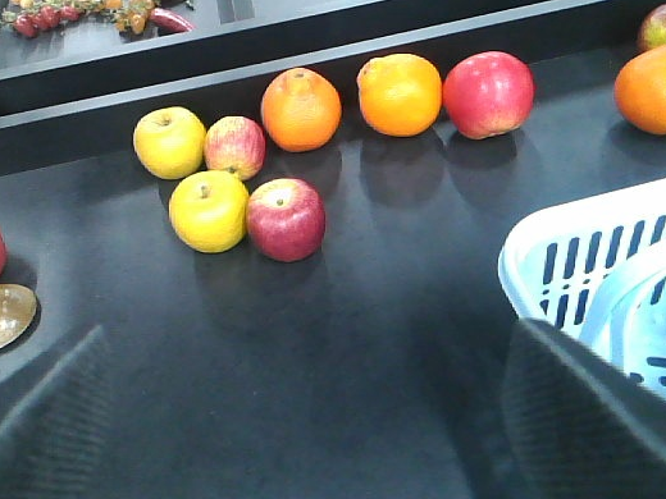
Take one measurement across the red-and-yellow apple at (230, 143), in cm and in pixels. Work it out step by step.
True size: about 6.5 cm
Edge pixels: (207, 136), (264, 155)
Apparent size = sqrt((264 - 207)^2 + (155 - 136)^2) = 60 px
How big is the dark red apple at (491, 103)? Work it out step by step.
True size: about 8.6 cm
Edge pixels: (479, 54), (499, 134)
Apparent size = sqrt((499 - 479)^2 + (134 - 54)^2) = 82 px
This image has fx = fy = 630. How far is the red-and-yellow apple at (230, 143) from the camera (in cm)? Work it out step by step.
Depth = focal length * true size / apparent size = 630 * 6.5 / 60 = 68.2 cm
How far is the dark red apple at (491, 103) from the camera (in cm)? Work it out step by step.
Depth = focal length * true size / apparent size = 630 * 8.6 / 82 = 66.1 cm
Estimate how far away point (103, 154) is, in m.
0.780
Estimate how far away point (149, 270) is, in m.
0.641
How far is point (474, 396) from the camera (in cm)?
50.6
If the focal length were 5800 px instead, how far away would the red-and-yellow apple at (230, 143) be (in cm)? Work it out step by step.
Depth = focal length * true size / apparent size = 5800 * 6.5 / 60 = 628.3 cm
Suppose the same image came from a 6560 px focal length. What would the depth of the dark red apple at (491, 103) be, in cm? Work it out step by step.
Depth = focal length * true size / apparent size = 6560 * 8.6 / 82 = 688.0 cm
